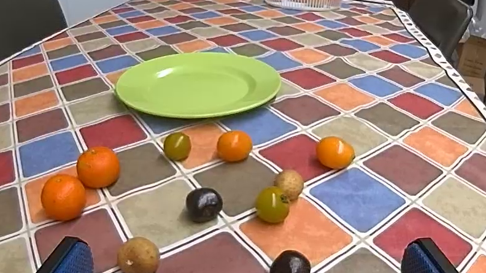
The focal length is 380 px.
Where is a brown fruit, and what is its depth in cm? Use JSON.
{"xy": [137, 259], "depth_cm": 22.9}
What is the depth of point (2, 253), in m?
0.24
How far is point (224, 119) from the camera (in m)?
0.44
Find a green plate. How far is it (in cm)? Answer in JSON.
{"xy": [178, 84], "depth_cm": 51.7}
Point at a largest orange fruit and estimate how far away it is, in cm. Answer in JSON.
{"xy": [96, 165], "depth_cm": 31.1}
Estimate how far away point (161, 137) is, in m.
0.40
